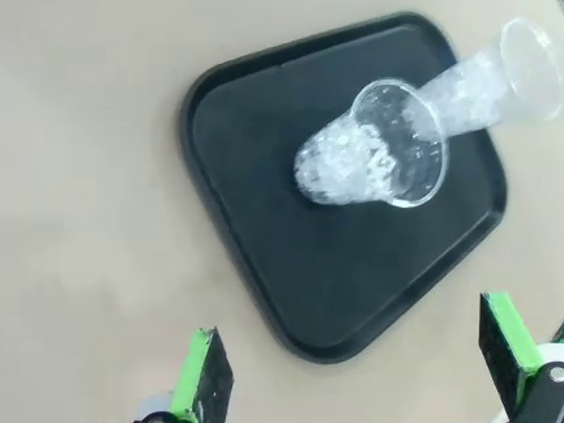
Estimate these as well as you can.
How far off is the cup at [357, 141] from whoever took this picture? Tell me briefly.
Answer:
I'd say 12.4 in.
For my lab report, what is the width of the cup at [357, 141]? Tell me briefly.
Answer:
About 4.3 in, judging by the image.
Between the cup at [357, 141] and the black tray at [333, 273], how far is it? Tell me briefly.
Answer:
Around 5.6 in.
